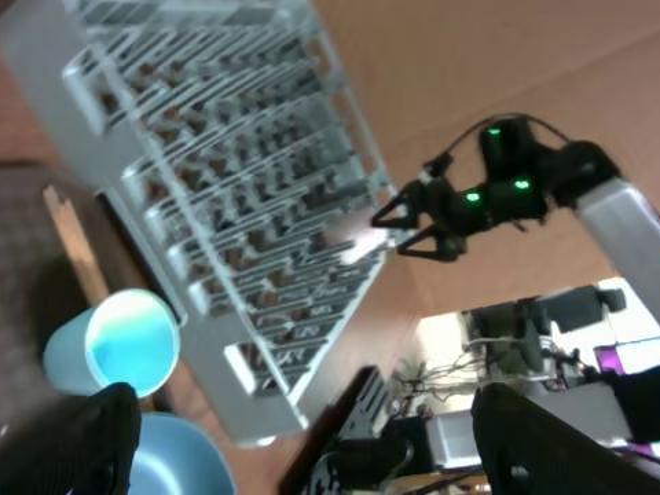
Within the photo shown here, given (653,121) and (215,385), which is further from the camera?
(653,121)

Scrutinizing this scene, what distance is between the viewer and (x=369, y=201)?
0.822 meters

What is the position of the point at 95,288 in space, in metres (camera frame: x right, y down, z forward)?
(-0.210, 0.036, 0.389)

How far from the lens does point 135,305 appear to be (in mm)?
342

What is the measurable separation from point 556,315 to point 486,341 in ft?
1.730

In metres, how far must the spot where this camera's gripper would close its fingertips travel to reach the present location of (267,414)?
0.381

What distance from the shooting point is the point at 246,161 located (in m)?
0.613

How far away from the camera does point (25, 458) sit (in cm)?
6.0

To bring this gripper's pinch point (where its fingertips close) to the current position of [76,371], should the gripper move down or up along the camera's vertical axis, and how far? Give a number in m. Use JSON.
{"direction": "down", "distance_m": 0.054}

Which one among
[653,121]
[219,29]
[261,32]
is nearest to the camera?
[219,29]

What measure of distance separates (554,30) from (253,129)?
1.883ft

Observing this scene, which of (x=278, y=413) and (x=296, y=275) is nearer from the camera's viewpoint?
(x=278, y=413)

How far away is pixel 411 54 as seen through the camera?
905mm

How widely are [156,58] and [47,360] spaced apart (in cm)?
35.3

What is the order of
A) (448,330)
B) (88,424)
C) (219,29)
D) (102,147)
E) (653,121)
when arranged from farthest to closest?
1. (448,330)
2. (653,121)
3. (219,29)
4. (102,147)
5. (88,424)

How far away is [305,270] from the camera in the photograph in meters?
0.652

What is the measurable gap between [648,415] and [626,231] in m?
0.179

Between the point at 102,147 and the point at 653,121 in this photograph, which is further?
the point at 653,121

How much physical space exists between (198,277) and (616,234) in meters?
0.426

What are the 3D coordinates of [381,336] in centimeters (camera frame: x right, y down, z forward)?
(9.6, 16.7, 84.9)

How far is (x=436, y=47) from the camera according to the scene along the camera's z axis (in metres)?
0.884

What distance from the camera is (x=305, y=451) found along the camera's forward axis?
57.9cm

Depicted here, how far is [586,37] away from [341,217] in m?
0.545

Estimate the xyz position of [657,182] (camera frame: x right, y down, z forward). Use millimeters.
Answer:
(584, -117, 817)

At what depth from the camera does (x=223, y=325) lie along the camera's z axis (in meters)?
0.417

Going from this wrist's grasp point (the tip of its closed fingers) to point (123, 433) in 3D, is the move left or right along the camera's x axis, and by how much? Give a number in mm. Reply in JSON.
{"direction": "left", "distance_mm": 35}

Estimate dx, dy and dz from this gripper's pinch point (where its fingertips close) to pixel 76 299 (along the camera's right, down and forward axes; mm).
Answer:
(-214, 11, 279)
